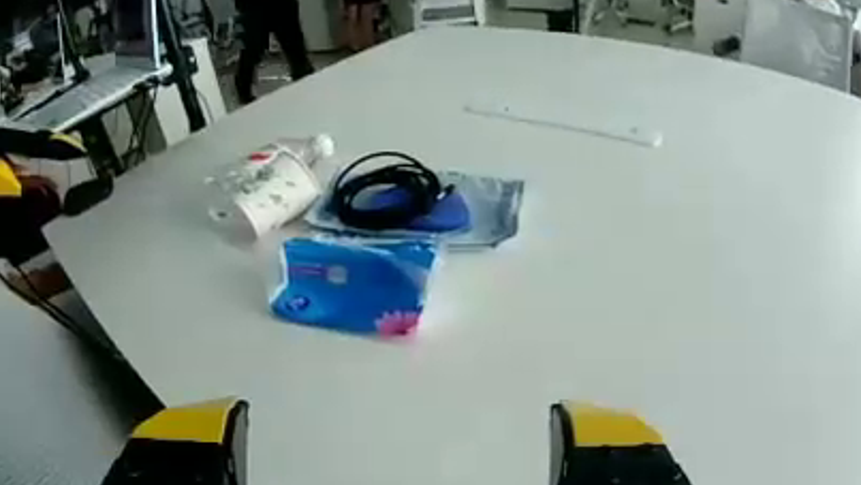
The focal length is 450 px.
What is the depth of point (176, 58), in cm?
79.4
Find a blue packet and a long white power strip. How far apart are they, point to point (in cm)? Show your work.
Blue packet: at (345, 287), depth: about 36.7 cm
Long white power strip: at (624, 133), depth: about 55.8 cm
Difference in the image plane: about 39.7 cm
Depth difference = 55.8 - 36.7 = 19.1 cm
Straight-line distance = sqrt(difference in the image plane^2 + depth difference^2) = sqrt(39.7^2 + 19.1^2) = 44.1 cm
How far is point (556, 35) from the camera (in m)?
1.060
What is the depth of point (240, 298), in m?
0.390
